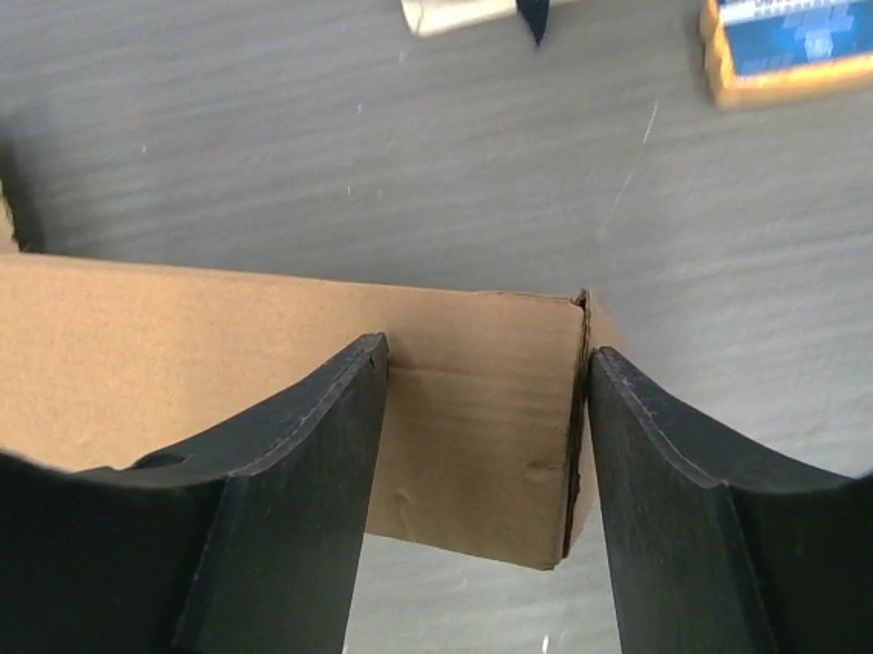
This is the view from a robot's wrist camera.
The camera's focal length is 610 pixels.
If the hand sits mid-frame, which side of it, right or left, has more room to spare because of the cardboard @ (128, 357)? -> Right.
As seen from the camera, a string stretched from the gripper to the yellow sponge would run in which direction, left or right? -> Right.
